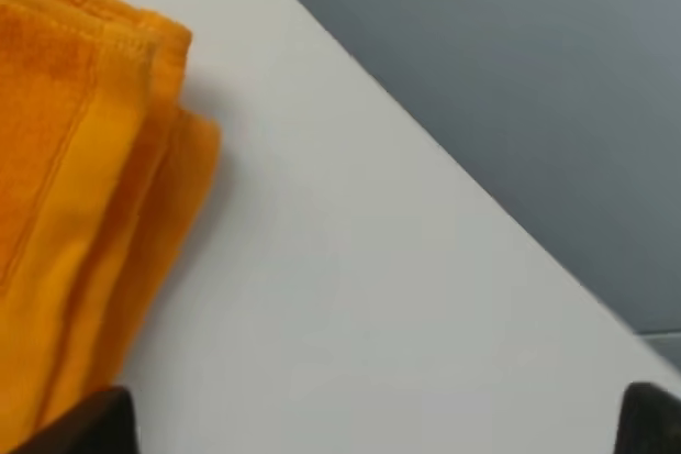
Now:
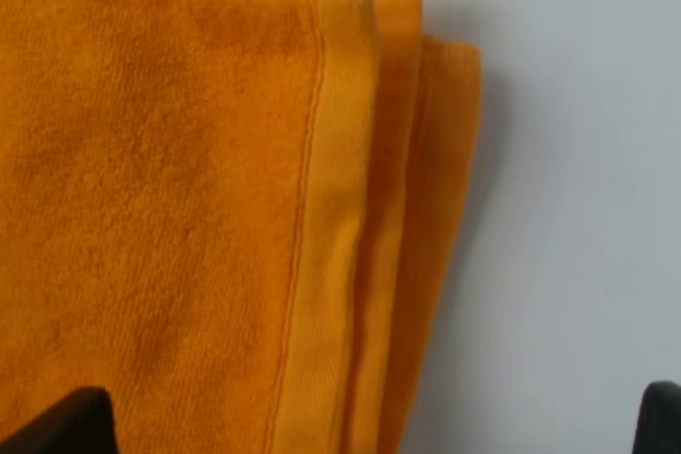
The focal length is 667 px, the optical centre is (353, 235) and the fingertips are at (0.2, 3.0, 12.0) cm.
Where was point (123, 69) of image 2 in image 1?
out of view
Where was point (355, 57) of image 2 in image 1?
[123, 105]
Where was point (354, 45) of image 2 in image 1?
[125, 94]
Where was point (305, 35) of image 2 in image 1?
[79, 69]
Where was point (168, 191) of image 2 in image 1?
out of view
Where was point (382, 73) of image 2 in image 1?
[143, 127]
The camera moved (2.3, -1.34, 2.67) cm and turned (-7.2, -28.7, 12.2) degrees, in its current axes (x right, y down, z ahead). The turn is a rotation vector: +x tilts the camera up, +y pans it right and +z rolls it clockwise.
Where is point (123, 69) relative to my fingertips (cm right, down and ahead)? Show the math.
Match in image 1: out of view, so can't triangulate
Depth ≈ 18.9 cm
Right of the camera = (x − centre x) × depth ÷ focal length = (123 − 353) × 18.9 ÷ 667 = -6.5 cm
Down from the camera = (y − centre y) × depth ÷ focal length = (69 − 235) × 18.9 ÷ 667 = -4.7 cm
From the fingertips = (right, down, depth) − fingertips = (-6.5, -4.7, 18.9) − (0.2, 3.0, 12.0) = (-6.7, -7.7, 6.9) cm
If I closed now, would that point be between the fingertips? no
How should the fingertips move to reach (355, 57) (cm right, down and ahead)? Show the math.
Match in image 1: (123, 105)
Lens distortion: small
Without the rotation = (123, 105) rotated by (7.2, 28.7, -12.2) degrees = (432, 39)
Parallax in x = 432 − 355 = 77 px
Pixels from centre = 432 − 353 = 79 px
Depth = (focal length × move right − pixels from centre × move ahead) ÷ parallax = (667 × 2.3 − 79 × 2.67) ÷ 77 = (1534.1 − 210.93) ÷ 77 = 1323.17 ÷ 77 = 17.2 cm
Right of the camera = (x − centre x) × depth ÷ focal length = (355 − 353) × 17.2 ÷ 667 = 0.1 cm
Down from the camera = (y − centre y) × depth ÷ focal length = (57 − 235) × 17.2 ÷ 667 = -4.6 cm
From the fingertips = (right, down, depth) − fingertips = (0.1, -4.6, 17.2) − (0.2, 3.0, 12.0) = (-0.1, -7.6, 5.2) cm
If I closed now, would that point be between the fingertips? no
